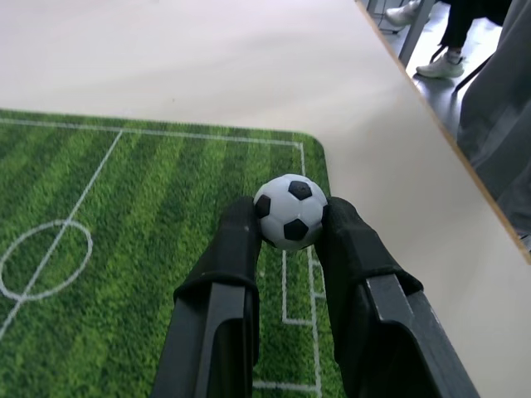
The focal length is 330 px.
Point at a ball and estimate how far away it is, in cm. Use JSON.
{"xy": [290, 203], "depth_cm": 9.0}
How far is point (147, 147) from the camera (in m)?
0.192
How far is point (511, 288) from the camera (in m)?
0.135
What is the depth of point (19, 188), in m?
0.167
